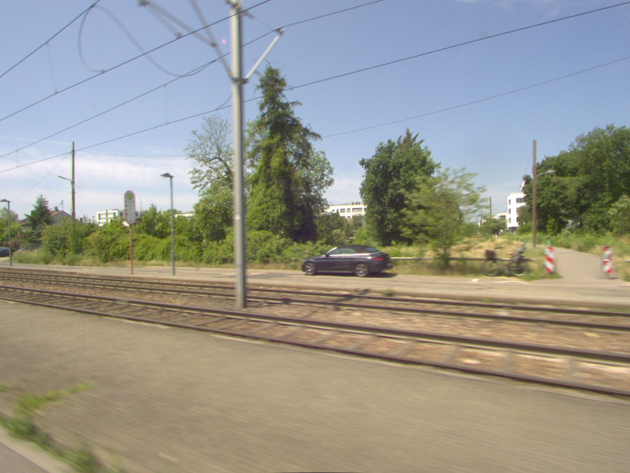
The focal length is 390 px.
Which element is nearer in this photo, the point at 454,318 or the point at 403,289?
the point at 454,318

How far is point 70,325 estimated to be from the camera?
675cm

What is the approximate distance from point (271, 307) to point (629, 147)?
58052 mm

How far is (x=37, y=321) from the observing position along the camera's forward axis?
713 centimetres

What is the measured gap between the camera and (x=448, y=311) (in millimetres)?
8943

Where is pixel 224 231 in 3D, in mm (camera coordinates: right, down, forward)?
(-8311, -401, 35646)

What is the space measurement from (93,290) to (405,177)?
1623 inches

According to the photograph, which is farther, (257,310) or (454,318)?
(257,310)

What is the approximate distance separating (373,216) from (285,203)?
19691mm

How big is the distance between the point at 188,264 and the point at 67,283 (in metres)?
10.4

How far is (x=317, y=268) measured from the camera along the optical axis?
1885 cm

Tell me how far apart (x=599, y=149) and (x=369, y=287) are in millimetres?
54074

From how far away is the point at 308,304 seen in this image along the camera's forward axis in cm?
972

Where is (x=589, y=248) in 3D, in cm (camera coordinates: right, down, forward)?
(1961, 80, 2756)

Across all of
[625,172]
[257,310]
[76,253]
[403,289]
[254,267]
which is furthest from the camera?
[625,172]

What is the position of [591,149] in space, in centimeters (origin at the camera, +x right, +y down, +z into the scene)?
(3841, -1152, 5370)

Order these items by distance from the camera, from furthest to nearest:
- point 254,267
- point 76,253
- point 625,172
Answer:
1. point 625,172
2. point 76,253
3. point 254,267

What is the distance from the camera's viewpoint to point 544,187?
7014cm

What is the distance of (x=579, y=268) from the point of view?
18.8m

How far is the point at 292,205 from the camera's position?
36.4m

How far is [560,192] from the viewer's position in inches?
2577

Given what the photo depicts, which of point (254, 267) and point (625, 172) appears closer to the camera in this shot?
point (254, 267)

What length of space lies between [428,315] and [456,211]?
38.7ft
